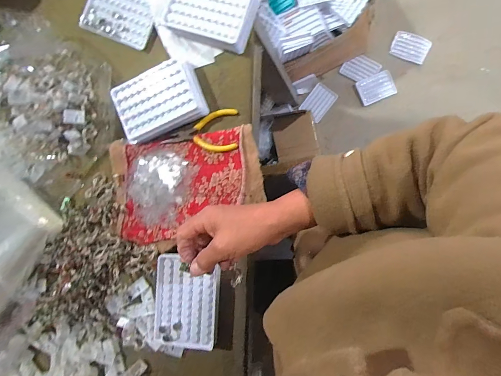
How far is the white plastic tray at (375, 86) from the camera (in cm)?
113.8
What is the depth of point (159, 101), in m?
0.453
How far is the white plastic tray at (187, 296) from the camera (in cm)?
44.2
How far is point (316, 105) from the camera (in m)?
1.150
